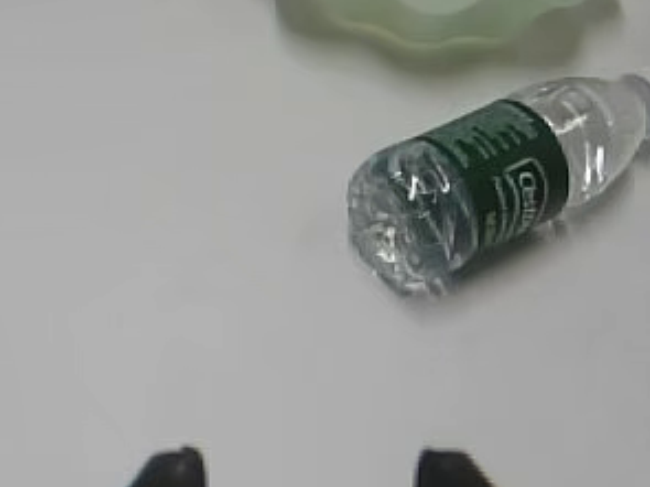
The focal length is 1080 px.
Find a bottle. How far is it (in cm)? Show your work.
Location: (466, 188)
Opposite edges: (480, 110), (547, 219)
Size in the image = √((547 - 480)² + (219 - 110)²) = 128 px
Physical size ≈ 5.5 cm
Depth = focal length · physical size / size in the image = 1080 · 5.5 / 128 = 46.4 cm
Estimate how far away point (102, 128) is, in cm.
52.8
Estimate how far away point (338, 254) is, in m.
0.483
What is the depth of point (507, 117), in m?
0.463
